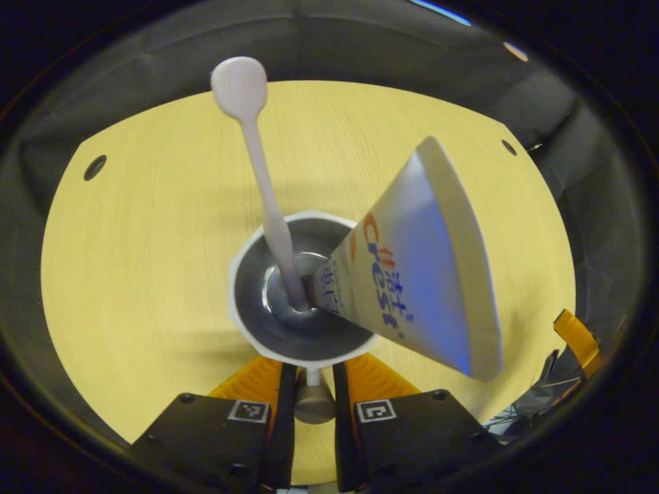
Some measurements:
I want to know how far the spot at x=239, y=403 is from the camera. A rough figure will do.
I'd estimate 6 centimeters.
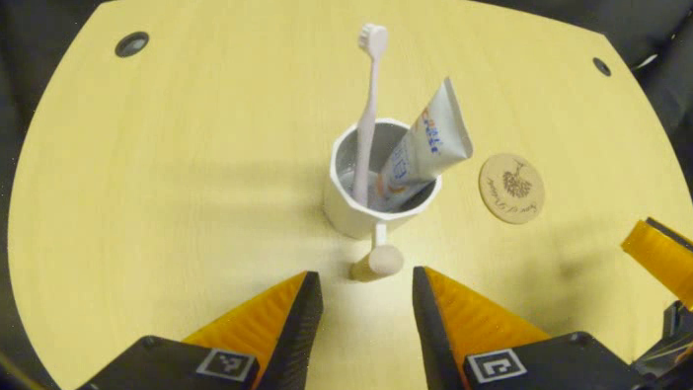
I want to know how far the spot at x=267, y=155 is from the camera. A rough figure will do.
I'd estimate 32 centimeters.
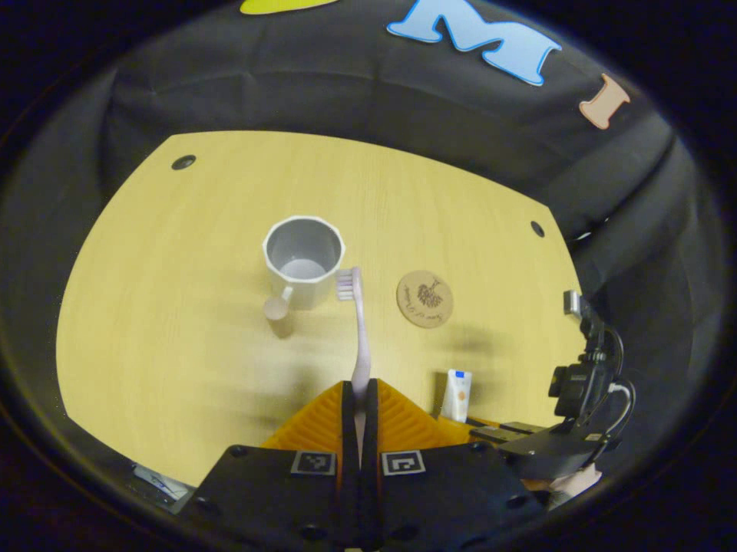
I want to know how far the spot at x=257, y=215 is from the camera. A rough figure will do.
I'd estimate 37 centimeters.
